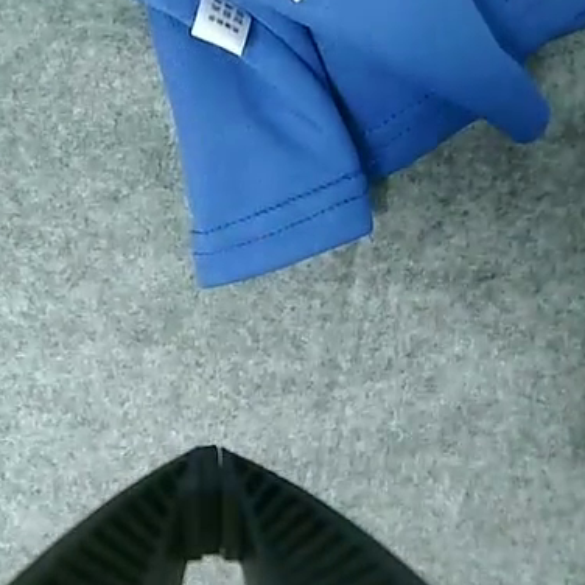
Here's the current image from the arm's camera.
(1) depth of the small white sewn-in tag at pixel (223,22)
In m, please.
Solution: approximately 0.174m
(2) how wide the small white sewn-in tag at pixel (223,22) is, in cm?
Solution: approximately 1.3cm
